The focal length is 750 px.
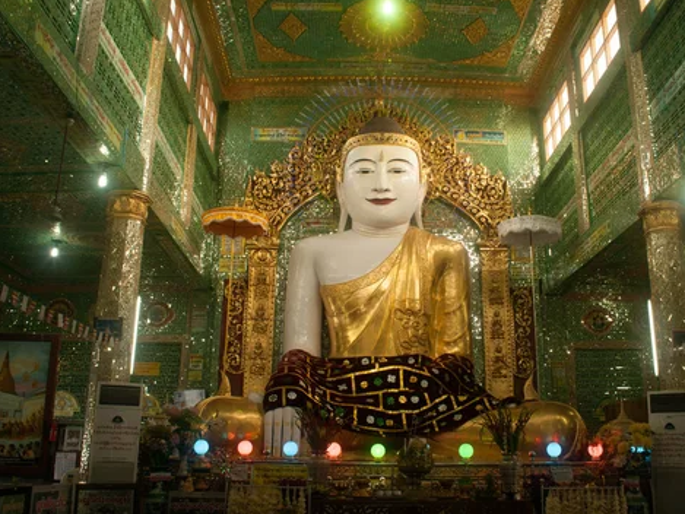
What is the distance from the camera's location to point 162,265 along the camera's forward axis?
32.2 feet

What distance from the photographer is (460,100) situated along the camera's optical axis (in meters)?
11.3

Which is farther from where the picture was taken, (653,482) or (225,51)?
(225,51)

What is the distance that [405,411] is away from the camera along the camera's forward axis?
7660mm

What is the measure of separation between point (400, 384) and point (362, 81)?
5.40 meters

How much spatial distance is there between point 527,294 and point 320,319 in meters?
3.04

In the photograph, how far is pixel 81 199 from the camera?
7882 mm

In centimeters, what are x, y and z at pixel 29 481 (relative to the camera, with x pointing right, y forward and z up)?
(-264, 647, -190)

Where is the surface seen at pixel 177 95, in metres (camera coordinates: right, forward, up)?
(-1.97, 9.08, 1.93)

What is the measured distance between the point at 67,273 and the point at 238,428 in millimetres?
4458

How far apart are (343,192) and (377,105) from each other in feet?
4.97

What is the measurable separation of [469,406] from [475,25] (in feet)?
17.4

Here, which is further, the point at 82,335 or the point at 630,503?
the point at 82,335

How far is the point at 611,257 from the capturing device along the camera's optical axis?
890 centimetres

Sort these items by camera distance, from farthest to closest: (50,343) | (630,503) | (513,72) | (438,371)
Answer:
(513,72)
(438,371)
(50,343)
(630,503)

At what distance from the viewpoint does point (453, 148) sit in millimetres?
10710

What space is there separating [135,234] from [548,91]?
21.9 ft

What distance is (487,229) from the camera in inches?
413

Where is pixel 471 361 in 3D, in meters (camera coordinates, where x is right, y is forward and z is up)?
(1.46, 8.48, -1.19)

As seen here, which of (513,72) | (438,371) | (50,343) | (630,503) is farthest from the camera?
(513,72)

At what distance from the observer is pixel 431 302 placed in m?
9.21

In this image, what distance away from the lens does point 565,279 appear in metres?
9.87

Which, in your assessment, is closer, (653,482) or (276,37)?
(653,482)
